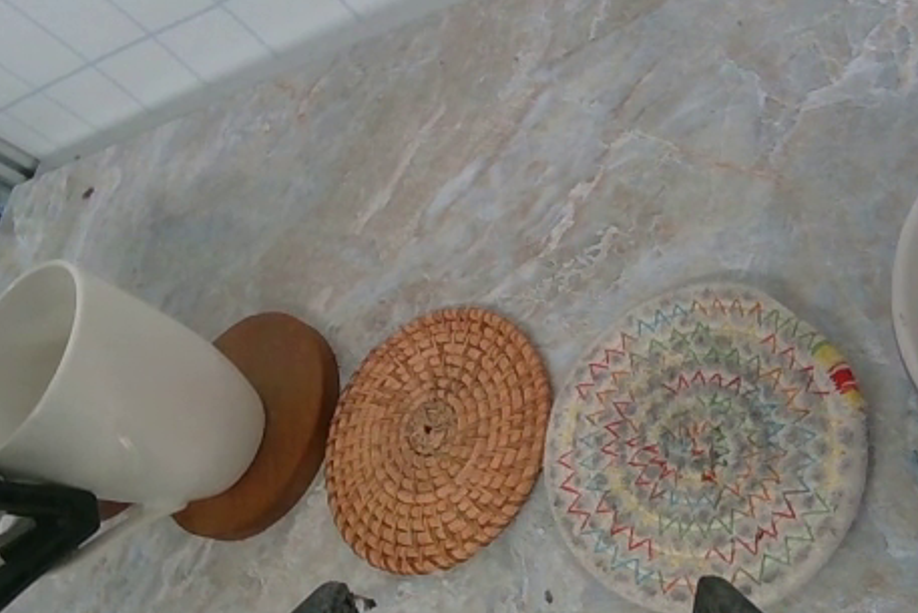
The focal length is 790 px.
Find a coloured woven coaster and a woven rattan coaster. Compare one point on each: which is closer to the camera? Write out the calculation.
Coloured woven coaster: pixel (706, 453), depth ≈ 24.4 cm
Woven rattan coaster: pixel (438, 433), depth ≈ 30.8 cm
Depths: 24.4 < 30.8
Closer: coloured woven coaster
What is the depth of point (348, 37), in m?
0.501
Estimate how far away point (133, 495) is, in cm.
31.1
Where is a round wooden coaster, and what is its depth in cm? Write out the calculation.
Pixel: (278, 352)
Edges: (237, 540), (288, 317)
Size in the image = sqrt((288 - 237)^2 + (540 - 317)^2) = 229 px
True size ≈ 10.4 cm
Distance from the camera = focal length * true size / size in the image = 790 * 10.4 / 229 = 35.9 cm
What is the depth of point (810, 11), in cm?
29.6
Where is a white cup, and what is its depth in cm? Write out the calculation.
Pixel: (81, 388)
Edges: (68, 484), (155, 309)
Size in the image = sqrt((155 - 68)^2 + (484 - 309)^2) = 195 px
True size ≈ 7.1 cm
Distance from the camera = focal length * true size / size in the image = 790 * 7.1 / 195 = 28.8 cm
